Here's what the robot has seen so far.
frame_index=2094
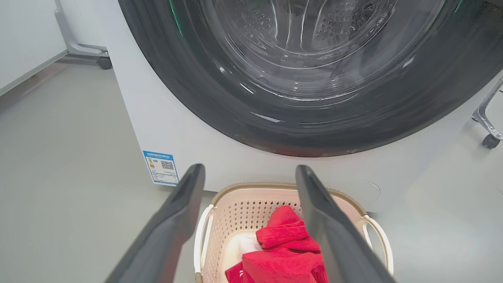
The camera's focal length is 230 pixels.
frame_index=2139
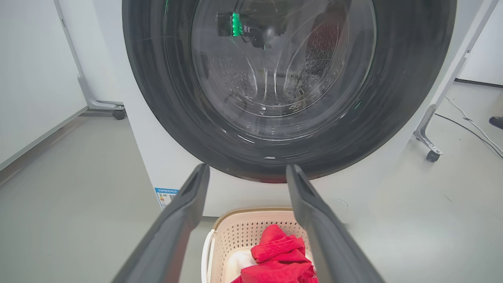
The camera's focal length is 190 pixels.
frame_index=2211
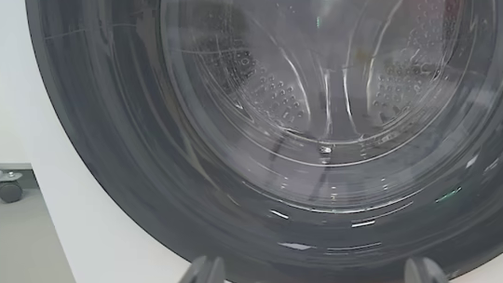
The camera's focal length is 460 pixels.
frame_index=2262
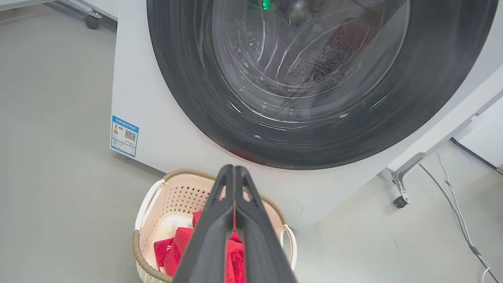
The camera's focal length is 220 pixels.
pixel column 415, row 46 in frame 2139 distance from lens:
266 millimetres
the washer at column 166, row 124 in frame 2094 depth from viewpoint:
449 millimetres
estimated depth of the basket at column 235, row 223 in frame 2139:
460 millimetres
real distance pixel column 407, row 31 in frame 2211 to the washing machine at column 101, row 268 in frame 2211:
411 millimetres
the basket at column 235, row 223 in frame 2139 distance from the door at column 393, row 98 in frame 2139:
408 millimetres
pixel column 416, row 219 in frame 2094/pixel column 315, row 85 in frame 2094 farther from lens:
pixel column 416, row 219 in frame 2094
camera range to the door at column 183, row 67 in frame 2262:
378 millimetres
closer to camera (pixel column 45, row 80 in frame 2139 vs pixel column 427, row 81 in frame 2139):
pixel column 427, row 81 in frame 2139
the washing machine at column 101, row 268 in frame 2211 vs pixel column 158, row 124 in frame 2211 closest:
pixel column 158, row 124 in frame 2211
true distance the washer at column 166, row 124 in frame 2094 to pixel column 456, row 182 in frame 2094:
841 millimetres
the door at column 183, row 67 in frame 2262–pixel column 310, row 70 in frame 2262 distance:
222 millimetres
